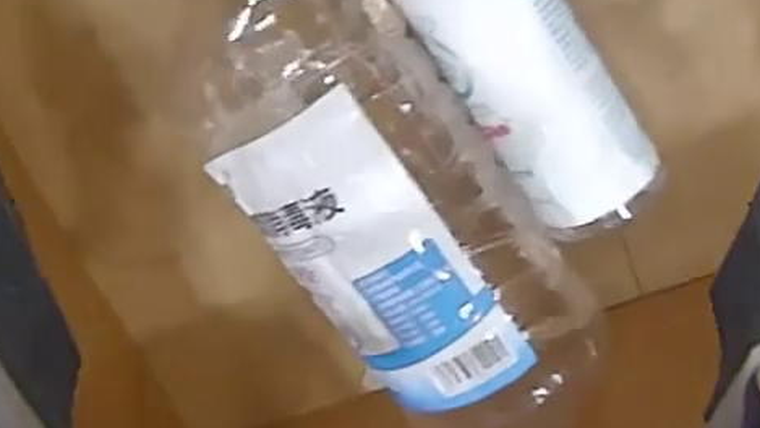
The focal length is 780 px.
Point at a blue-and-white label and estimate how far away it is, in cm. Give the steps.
Position in the image: (320, 184)
Opposite edges: (276, 128), (479, 400)
Span in pixels = √((479 - 276)² + (400 - 128)²) = 339 px
True span ≈ 8.9 cm
Depth = focal length · true span / span in pixels = 780 · 8.9 / 339 = 20.5 cm
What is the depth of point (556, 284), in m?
0.21
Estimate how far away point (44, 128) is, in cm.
25.6
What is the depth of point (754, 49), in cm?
23.2
